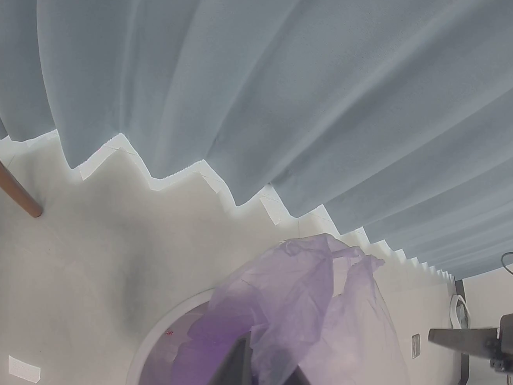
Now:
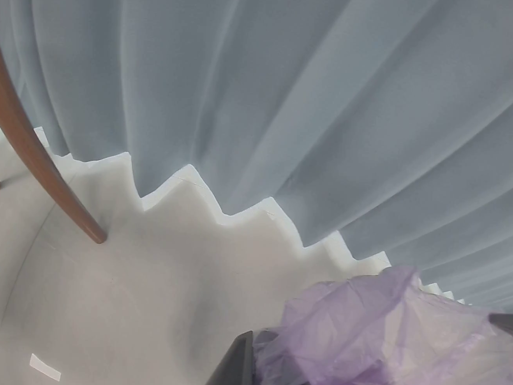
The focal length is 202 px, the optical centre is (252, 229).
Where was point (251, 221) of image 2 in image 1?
[184, 184]
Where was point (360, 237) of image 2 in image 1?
[295, 192]
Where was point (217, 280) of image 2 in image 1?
[151, 244]
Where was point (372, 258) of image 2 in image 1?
[312, 214]
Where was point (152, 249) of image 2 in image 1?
[86, 219]
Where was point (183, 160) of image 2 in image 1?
[113, 130]
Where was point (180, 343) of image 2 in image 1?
[119, 308]
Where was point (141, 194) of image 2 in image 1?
[72, 165]
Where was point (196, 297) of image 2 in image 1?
[131, 262]
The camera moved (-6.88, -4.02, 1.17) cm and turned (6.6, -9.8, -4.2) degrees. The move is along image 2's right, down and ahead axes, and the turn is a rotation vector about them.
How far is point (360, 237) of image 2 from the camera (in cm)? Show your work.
In image 1: (295, 192)
Lens distortion: too large to triangulate
Depth ≈ 45.3 cm
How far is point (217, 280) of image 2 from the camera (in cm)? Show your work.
In image 1: (151, 244)
Lens distortion: too large to triangulate
Depth ≈ 39.5 cm
